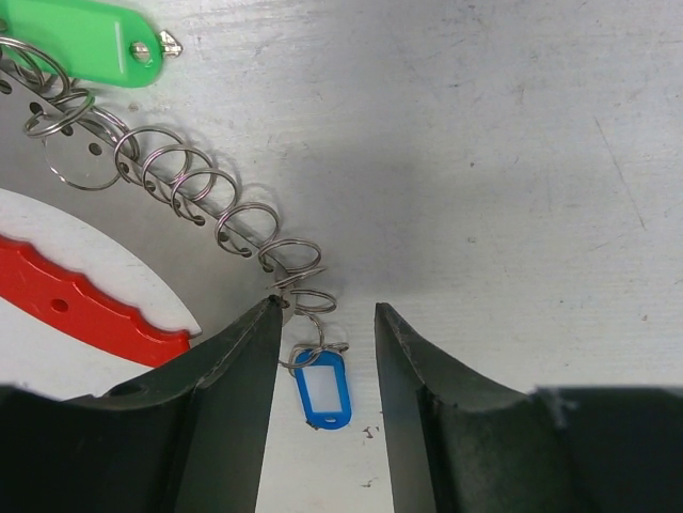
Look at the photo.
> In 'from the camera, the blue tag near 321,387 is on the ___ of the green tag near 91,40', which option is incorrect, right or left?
Left
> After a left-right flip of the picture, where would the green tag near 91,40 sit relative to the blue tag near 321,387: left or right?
Right
